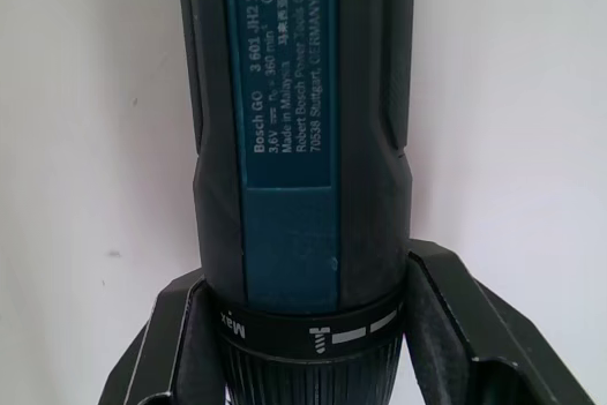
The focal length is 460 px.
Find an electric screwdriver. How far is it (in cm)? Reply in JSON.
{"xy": [298, 43], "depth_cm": 6.1}
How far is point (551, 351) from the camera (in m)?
0.063
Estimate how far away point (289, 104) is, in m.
0.064
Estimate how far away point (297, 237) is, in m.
0.069
